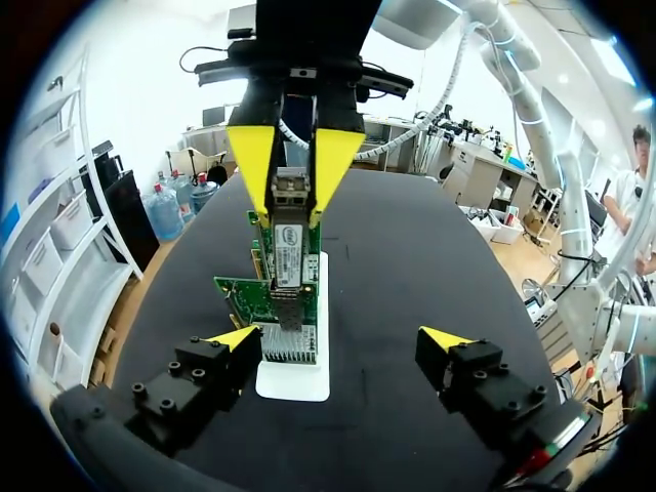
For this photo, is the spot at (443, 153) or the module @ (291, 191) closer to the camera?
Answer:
the module @ (291, 191)
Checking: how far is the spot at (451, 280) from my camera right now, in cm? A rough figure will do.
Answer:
34 cm
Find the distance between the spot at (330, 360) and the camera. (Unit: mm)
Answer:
226 mm
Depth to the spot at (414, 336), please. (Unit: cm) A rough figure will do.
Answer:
25 cm
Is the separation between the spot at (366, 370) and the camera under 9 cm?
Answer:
nope
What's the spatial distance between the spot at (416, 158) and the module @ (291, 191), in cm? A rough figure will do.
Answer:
276 cm
